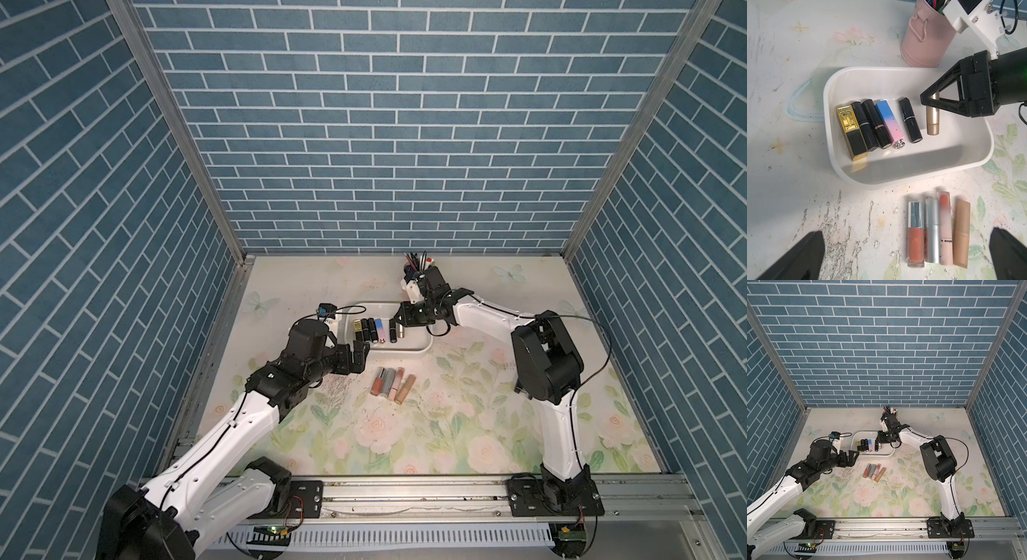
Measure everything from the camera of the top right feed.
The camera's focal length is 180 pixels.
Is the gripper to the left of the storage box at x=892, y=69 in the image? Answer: No
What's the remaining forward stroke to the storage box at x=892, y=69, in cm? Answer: 23.2
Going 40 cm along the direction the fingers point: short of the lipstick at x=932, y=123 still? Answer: No
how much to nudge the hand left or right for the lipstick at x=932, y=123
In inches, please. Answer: 1.6 to the right
